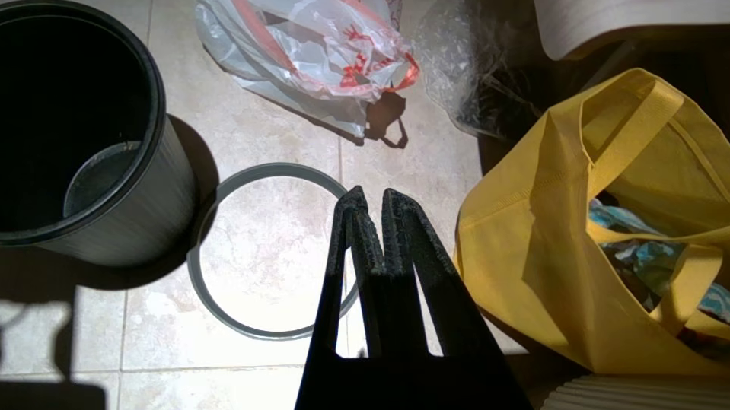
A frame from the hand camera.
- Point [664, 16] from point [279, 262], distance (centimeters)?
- Point [279, 262] lies at a distance from point [664, 16] of about 51.3 centimeters.
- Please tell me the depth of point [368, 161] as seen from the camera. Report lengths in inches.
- Point [368, 161] is at a depth of 29.4 inches.
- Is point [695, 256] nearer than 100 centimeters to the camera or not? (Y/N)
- Y
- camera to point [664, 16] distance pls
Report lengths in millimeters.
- The distance from the camera to point [664, 16] is 366 millimeters.
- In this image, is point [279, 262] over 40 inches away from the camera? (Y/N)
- N
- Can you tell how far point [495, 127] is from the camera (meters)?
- Point [495, 127] is at a depth of 0.740 meters.
